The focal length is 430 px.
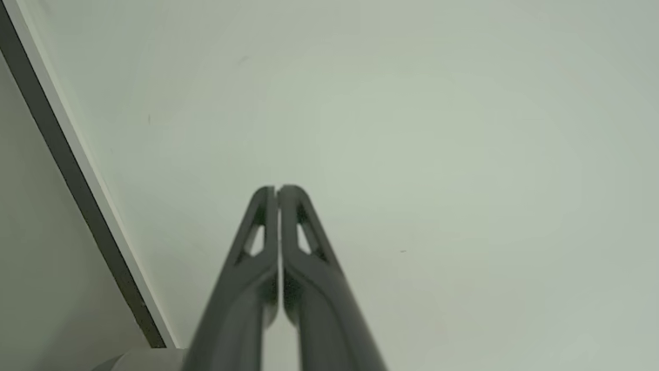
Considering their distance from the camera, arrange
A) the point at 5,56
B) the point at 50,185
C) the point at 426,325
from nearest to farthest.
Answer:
the point at 5,56 → the point at 50,185 → the point at 426,325

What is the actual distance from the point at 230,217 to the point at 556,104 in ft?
1.848

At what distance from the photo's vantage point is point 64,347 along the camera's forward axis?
0.690m

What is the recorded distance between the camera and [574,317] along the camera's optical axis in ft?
3.083

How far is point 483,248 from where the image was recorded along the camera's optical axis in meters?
0.836

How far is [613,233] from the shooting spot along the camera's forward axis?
0.817m

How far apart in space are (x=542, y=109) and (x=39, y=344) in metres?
0.873

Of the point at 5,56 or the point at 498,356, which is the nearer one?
the point at 5,56

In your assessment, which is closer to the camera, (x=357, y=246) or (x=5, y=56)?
(x=5, y=56)

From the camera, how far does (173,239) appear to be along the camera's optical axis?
0.809 metres

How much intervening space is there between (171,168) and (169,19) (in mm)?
258

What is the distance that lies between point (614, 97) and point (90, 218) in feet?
2.970

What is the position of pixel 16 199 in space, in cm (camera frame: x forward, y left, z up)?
(60.6, 49.0, -2.4)

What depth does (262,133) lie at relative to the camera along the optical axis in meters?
0.689

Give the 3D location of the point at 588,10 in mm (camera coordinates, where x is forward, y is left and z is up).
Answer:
(603, -347, 236)

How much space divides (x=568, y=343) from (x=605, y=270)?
0.702 feet

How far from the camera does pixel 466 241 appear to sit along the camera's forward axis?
82.6cm

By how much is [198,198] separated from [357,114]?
0.323 meters

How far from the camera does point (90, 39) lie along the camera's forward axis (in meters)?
0.588

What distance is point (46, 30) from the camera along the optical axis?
0.577 meters

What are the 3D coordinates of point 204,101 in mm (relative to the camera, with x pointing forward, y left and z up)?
(653, 198, 134)

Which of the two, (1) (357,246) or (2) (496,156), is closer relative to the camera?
(2) (496,156)

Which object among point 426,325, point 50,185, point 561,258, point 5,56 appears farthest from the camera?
point 426,325
